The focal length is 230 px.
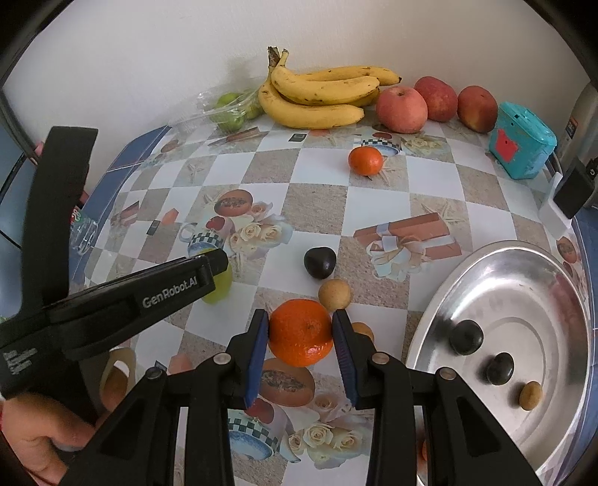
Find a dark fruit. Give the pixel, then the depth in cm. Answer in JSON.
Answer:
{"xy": [320, 263], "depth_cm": 18.7}

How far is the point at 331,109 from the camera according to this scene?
26.7cm

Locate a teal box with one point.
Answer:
(521, 140)

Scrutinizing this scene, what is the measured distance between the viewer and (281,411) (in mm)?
154

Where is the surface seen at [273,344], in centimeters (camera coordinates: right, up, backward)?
(-1.5, -5.1, -12.7)

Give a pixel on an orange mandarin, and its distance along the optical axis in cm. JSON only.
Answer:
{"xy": [301, 333], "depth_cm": 12.1}

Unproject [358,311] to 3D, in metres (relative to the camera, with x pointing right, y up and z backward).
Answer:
(0.049, -0.045, -0.179)

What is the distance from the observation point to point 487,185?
0.647 ft

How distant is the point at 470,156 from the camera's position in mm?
221

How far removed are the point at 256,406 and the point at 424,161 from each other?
312 millimetres

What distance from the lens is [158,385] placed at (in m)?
0.061

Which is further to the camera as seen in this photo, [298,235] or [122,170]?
[122,170]

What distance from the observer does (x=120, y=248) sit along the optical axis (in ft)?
0.954

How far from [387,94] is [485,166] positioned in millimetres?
161

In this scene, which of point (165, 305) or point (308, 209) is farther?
point (308, 209)

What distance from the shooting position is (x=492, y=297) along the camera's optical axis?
14.9cm

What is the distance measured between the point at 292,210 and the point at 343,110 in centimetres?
16.8

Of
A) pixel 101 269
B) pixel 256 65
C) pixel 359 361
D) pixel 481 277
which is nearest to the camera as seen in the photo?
pixel 359 361

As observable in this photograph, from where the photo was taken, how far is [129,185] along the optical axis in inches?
14.10

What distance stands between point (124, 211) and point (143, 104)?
379 mm

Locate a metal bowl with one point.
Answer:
(523, 284)
